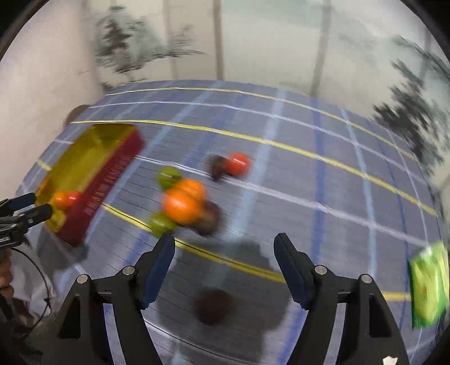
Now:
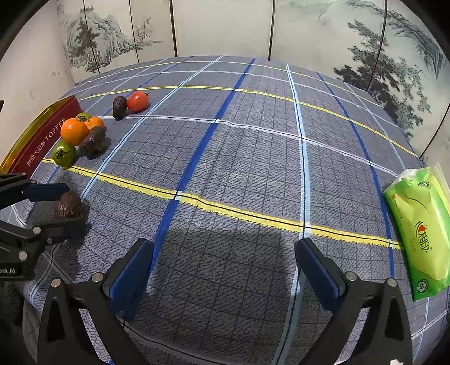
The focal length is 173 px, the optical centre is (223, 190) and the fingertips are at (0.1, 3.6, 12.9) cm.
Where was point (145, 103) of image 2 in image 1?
[245, 166]
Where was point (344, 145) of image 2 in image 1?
[392, 224]
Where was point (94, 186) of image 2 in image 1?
[230, 275]
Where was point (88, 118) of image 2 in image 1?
[184, 180]
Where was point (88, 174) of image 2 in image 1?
[216, 260]
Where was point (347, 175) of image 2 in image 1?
[392, 252]
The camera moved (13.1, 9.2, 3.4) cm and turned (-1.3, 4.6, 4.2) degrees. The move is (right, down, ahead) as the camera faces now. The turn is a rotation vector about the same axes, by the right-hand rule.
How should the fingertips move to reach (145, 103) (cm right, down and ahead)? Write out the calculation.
Same point in image 1: (245, 166)
Lens distortion: too large to triangulate
Estimated depth ≈ 21.4 cm
Right of the camera ≈ -11.5 cm
Down from the camera ≈ -13.0 cm
From the fingertips = (right, down, depth) - fingertips = (-11.5, -13.0, 21.4) - (0.1, 3.6, 12.9) = (-11.6, -16.6, 8.5) cm
Between the fingers? no
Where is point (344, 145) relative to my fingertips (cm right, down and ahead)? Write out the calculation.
Same point in image 1: (392, 224)
Lens distortion: too large to triangulate
Estimated depth ≈ 17.8 cm
Right of the camera ≈ 15.6 cm
Down from the camera ≈ -5.8 cm
From the fingertips = (right, down, depth) - fingertips = (15.6, -5.8, 17.8) - (0.1, 3.6, 12.9) = (15.5, -9.4, 4.9) cm
Between the fingers? no
